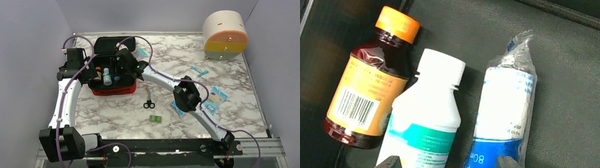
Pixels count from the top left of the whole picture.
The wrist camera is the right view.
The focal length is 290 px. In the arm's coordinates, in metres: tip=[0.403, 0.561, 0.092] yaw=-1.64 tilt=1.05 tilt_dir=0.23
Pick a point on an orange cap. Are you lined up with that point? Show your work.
Orange cap: at (398, 24)
Spot straight below the gripper: (470, 159)
Offset right in the picture ≈ -0.048 m
Offset up in the picture ≈ 0.092 m
Picture right, in the arm's axes = (cos(yaw), sin(yaw)) = (cos(-1.64), sin(-1.64)) = (-0.069, -0.998)
Picture up, in the arm's axes = (-sin(yaw), cos(yaw)) = (0.998, -0.069)
Move = offset right * picture right + offset up * picture up = -0.048 * (-0.069, -0.998) + 0.092 * (0.998, -0.069) = (0.095, 0.042) m
Target = tip + move = (0.403, 0.561) + (0.095, 0.042) = (0.498, 0.603) m
Length of the move = sqrt(0.095^2 + 0.042^2) = 0.104 m
Lined up (within 0.02 m)? 0.104 >= 0.02, so no
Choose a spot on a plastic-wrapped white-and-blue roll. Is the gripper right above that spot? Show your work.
Plastic-wrapped white-and-blue roll: at (499, 123)
Spot straight below the gripper: (470, 159)
Offset right in the picture ≈ 0.019 m
Offset up in the picture ≈ 0.020 m
Picture right, in the arm's axes = (cos(yaw), sin(yaw)) = (cos(-1.64), sin(-1.64)) = (-0.069, -0.998)
Picture up, in the arm's axes = (-sin(yaw), cos(yaw)) = (0.998, -0.069)
Move = offset right * picture right + offset up * picture up = 0.019 * (-0.069, -0.998) + 0.020 * (0.998, -0.069) = (0.019, -0.020) m
Target = tip + move = (0.403, 0.561) + (0.019, -0.020) = (0.422, 0.541) m
Length of the move = sqrt(0.019^2 + (-0.020)^2) = 0.028 m
Lined up (within 0.02 m)? 0.028 >= 0.02, so no
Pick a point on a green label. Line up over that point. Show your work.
Green label: at (425, 133)
Spot straight below the gripper: (470, 159)
Offset right in the picture ≈ -0.023 m
Offset up in the picture ≈ 0.015 m
Picture right, in the arm's axes = (cos(yaw), sin(yaw)) = (cos(-1.64), sin(-1.64)) = (-0.069, -0.998)
Picture up, in the arm's axes = (-sin(yaw), cos(yaw)) = (0.998, -0.069)
Move = offset right * picture right + offset up * picture up = -0.023 * (-0.069, -0.998) + 0.015 * (0.998, -0.069) = (0.017, 0.022) m
Target = tip + move = (0.403, 0.561) + (0.017, 0.022) = (0.420, 0.583) m
Length of the move = sqrt(0.017^2 + 0.022^2) = 0.028 m
Lined up before the move (within 0.02 m)? 0.028 >= 0.02, so no
